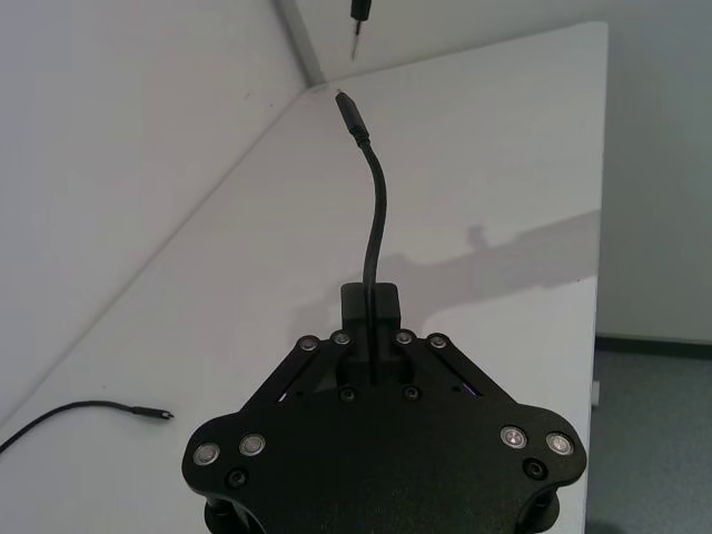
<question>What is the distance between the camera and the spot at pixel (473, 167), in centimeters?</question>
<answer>Approximately 48.0 centimeters</answer>
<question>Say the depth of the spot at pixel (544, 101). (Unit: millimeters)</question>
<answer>Approximately 539 millimeters</answer>
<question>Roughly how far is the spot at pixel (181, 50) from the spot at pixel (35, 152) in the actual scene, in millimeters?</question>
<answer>Approximately 307 millimeters</answer>
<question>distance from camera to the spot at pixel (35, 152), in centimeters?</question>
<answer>Approximately 47.2 centimeters</answer>
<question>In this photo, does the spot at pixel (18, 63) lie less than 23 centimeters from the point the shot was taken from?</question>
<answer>No</answer>
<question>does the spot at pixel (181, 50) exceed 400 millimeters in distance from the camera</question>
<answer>Yes</answer>
